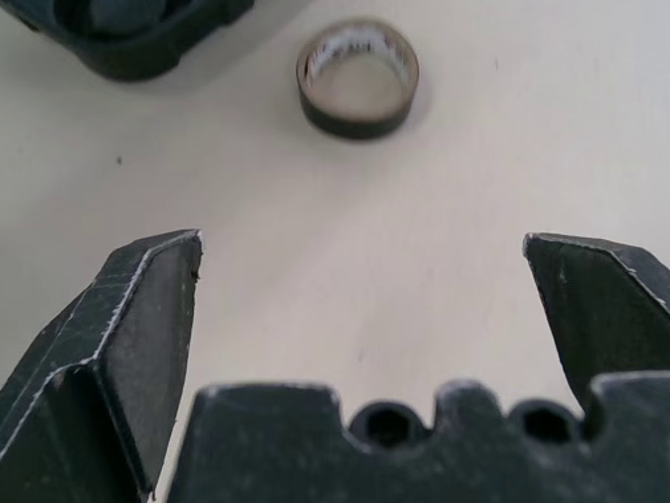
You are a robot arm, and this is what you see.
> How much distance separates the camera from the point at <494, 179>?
The point at <494, 179> sits about 0.217 m away.
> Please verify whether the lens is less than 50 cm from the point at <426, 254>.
yes
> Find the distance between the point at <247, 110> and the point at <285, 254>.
It comes to 0.068 m.
